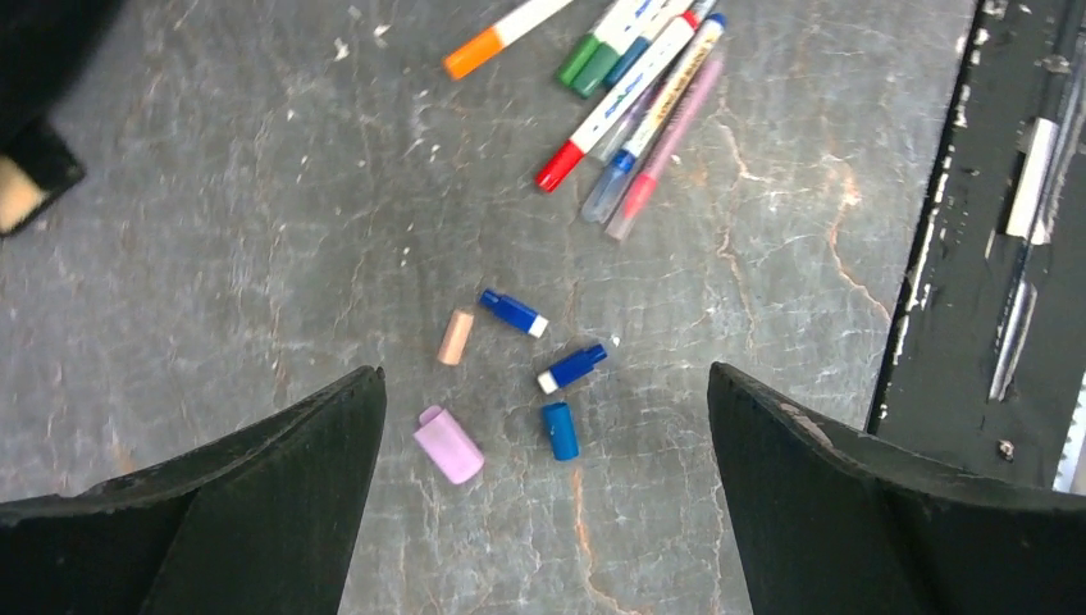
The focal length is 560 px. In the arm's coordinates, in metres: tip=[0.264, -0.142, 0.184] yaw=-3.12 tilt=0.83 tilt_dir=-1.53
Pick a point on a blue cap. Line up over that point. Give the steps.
Blue cap: at (556, 413)
Going straight down, the gripper lands at: (553, 325)
Error right in the picture: about 0.002 m
Error up in the picture: about -0.049 m
Picture right, in the arm's axes = (cos(yaw), sin(yaw)) = (cos(-3.12), sin(-3.12)) = (-1.000, -0.022)
Picture up, in the arm's axes = (-sin(yaw), cos(yaw)) = (0.022, -1.000)
Move = error right * picture right + error up * picture up = 0.002 * (-1.000, -0.022) + (-0.049) * (0.022, -1.000) = (-0.003, 0.049) m
Target = tip + move = (0.264, -0.142) + (-0.003, 0.049) = (0.261, -0.093) m
Distance to move = sqrt((-0.003)^2 + 0.049^2) = 0.049 m
Lined up before moving (within 0.02 m)? 0.049 >= 0.02, so no
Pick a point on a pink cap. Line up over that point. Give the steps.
Pink cap: at (442, 438)
Going straight down, the gripper lands at: (553, 325)
Error right in the picture: about -0.062 m
Error up in the picture: about -0.062 m
Picture right, in the arm's axes = (cos(yaw), sin(yaw)) = (cos(-3.12), sin(-3.12)) = (-1.000, -0.022)
Picture up, in the arm's axes = (-sin(yaw), cos(yaw)) = (0.022, -1.000)
Move = error right * picture right + error up * picture up = -0.062 * (-1.000, -0.022) + (-0.062) * (0.022, -1.000) = (0.061, 0.063) m
Target = tip + move = (0.264, -0.142) + (0.061, 0.063) = (0.325, -0.079) m
Distance to move = sqrt(0.061^2 + 0.063^2) = 0.088 m
Lined up before moving (within 0.02 m)? 0.088 >= 0.02, so no
